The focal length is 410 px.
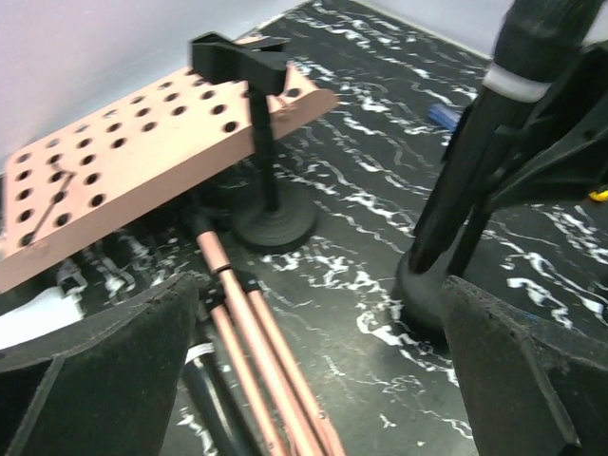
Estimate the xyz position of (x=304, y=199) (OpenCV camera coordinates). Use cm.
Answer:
(0.1, -3.6, 51.2)

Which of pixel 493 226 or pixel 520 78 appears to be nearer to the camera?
pixel 520 78

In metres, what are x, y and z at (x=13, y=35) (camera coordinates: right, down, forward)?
(-0.354, -0.235, 0.517)

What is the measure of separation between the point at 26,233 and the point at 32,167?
124mm

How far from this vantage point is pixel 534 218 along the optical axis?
506mm

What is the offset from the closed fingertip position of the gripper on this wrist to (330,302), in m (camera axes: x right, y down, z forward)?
(0.024, 0.062, 0.299)

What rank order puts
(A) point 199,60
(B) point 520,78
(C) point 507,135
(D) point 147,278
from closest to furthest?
(B) point 520,78 → (C) point 507,135 → (A) point 199,60 → (D) point 147,278

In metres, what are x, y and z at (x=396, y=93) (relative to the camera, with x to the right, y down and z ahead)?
(0.149, -0.215, 0.654)

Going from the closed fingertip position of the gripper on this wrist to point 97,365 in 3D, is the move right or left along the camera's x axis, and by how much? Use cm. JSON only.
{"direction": "left", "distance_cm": 4.8}

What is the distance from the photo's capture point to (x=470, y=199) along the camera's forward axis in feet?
0.962

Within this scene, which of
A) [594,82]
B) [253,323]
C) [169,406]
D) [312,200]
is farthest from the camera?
[312,200]

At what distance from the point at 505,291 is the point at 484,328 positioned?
1.277 feet

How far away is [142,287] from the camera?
0.465 meters

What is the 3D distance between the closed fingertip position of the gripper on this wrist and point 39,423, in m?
0.095

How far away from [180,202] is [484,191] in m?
0.374

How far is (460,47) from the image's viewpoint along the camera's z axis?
0.725 meters

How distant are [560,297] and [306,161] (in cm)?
35.6

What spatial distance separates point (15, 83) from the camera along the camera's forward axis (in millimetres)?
547

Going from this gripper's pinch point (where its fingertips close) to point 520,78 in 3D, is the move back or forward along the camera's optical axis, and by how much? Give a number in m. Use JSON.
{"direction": "forward", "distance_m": 0.081}

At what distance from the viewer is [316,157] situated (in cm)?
57.6

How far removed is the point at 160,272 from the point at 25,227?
6.32 inches

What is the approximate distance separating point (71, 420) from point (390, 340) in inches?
14.89

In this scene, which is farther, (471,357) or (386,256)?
(386,256)

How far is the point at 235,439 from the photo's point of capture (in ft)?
1.138

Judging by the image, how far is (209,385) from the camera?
0.370 m

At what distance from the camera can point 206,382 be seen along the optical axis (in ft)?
1.216
